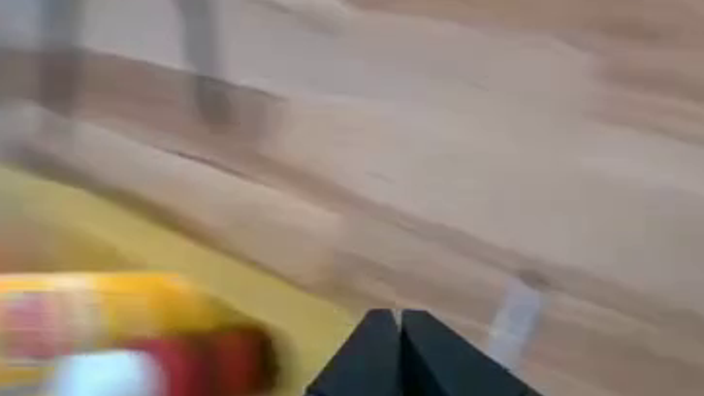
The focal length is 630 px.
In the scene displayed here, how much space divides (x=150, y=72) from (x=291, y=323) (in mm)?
179

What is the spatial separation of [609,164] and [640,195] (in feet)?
0.048

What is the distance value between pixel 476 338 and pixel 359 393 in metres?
0.174

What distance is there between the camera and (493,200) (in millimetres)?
237

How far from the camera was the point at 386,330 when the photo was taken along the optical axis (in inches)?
3.62

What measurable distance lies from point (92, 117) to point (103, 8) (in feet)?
0.214

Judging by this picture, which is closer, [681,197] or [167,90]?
[681,197]

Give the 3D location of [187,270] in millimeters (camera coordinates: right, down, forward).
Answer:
(-76, 34, 288)

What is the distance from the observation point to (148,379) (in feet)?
0.705

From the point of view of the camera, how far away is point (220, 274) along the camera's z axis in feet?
0.941

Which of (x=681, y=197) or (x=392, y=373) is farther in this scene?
(x=681, y=197)

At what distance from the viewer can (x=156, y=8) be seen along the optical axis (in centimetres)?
35.1

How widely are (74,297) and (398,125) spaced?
0.490 feet

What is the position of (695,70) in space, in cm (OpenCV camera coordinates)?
(11.0, -4.1, 20.4)

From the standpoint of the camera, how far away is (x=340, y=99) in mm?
278

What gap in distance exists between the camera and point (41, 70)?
16.10 inches

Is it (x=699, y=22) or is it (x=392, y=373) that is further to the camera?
(x=699, y=22)

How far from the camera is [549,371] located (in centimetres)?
22.0

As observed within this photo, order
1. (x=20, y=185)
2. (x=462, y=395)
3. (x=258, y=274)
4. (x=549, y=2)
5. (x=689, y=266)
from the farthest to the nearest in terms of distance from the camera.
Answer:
(x=20, y=185) > (x=258, y=274) > (x=549, y=2) > (x=689, y=266) > (x=462, y=395)

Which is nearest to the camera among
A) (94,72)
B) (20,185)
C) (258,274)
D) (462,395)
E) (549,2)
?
(462,395)

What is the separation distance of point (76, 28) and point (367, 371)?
380mm

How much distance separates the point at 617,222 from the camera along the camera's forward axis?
0.213 m

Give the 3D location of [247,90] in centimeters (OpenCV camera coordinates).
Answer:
(-5.1, -5.2, 30.9)
